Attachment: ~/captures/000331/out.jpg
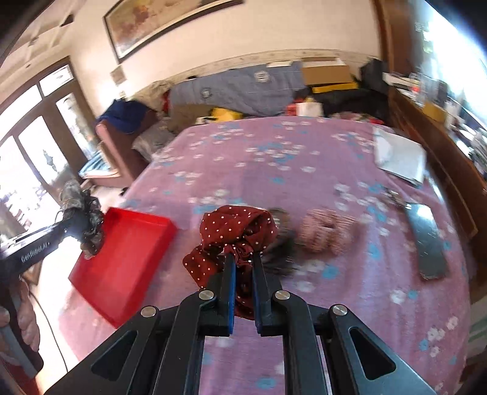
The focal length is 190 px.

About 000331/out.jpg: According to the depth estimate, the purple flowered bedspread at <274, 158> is 0.45 metres from the camera.
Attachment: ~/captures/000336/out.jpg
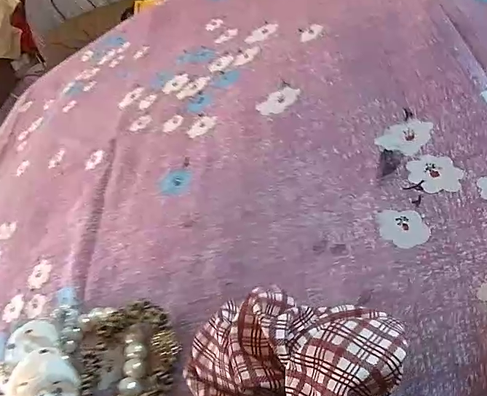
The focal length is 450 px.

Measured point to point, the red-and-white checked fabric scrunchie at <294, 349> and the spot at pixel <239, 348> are 0.02 metres apart.
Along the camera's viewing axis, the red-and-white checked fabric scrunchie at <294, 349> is 0.11 metres out.
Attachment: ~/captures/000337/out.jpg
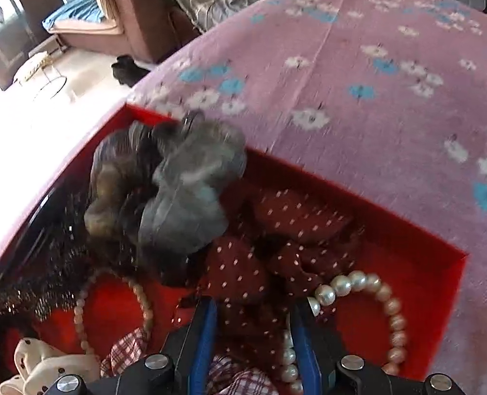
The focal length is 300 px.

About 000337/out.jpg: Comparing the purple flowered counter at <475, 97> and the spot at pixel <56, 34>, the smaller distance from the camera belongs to the purple flowered counter at <475, 97>.
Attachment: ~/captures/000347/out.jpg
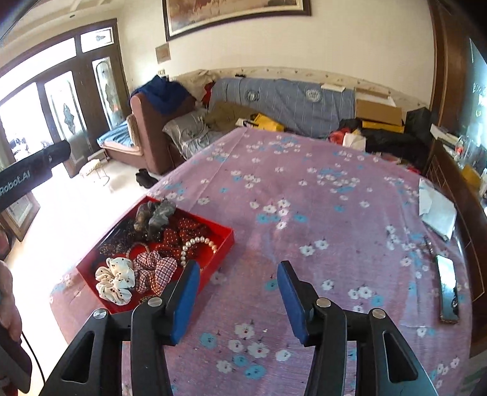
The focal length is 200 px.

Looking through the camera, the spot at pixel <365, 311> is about 0.22 metres away.
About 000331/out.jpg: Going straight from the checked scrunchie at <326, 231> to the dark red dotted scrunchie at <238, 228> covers 0.18 metres.
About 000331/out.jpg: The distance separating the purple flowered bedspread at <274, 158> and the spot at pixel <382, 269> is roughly 0.35 metres.
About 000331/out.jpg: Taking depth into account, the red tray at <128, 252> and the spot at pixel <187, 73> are 2.11 metres apart.
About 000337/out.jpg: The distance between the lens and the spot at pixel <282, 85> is 0.24 metres.
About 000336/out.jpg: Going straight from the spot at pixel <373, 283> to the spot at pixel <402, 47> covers 0.15 metres.
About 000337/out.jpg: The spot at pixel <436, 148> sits 0.19 metres from the camera.
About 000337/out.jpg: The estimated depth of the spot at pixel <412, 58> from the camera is 0.25 metres.
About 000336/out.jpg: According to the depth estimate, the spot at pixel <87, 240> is 0.29 metres from the camera.
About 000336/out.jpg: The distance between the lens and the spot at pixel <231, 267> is 0.21 metres.
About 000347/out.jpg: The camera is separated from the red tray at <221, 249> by 0.30 metres.
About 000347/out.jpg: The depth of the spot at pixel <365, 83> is 1.24 metres.
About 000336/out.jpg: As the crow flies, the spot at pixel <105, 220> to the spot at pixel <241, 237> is 0.12 metres.
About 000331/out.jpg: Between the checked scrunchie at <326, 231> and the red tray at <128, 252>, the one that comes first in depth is the checked scrunchie.
